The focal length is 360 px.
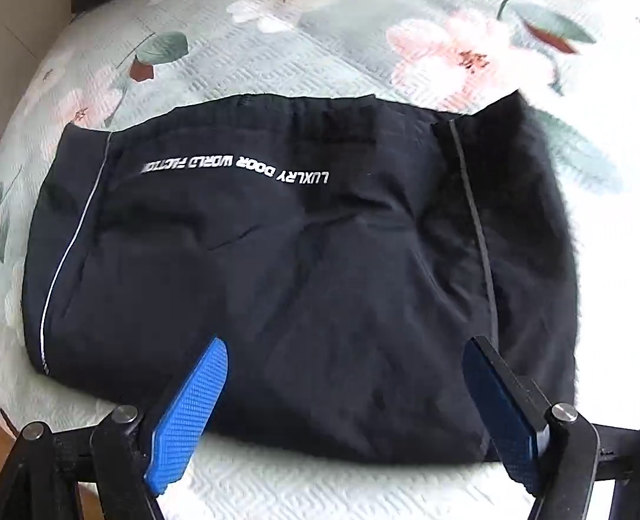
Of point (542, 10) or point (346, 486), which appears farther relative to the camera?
point (542, 10)

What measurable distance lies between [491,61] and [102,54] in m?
0.63

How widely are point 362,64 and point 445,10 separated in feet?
0.55

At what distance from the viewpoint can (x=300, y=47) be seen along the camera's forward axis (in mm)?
383

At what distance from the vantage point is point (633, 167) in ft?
0.91

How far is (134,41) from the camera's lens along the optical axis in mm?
475

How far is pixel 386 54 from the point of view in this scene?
0.36 m

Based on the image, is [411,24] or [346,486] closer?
[346,486]

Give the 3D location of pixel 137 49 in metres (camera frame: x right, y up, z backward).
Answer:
(-0.305, 0.333, -0.460)

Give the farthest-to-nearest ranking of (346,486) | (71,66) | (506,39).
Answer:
(71,66) → (506,39) → (346,486)

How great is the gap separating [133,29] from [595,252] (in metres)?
0.77

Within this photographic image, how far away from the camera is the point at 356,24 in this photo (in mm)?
386

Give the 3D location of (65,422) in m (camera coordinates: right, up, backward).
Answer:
(-0.284, -0.180, -0.296)

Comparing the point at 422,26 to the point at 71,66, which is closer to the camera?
the point at 422,26

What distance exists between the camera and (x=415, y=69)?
1.144 ft

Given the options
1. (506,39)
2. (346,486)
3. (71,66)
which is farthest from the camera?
(71,66)

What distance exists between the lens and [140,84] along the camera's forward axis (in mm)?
418

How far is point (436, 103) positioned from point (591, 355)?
0.934 ft

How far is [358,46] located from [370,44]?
1.4 centimetres

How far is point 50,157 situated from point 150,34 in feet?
0.85

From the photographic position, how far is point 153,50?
1.464 ft

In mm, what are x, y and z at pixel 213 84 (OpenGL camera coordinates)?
(-131, 207, -383)

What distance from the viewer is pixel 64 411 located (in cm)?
30.0
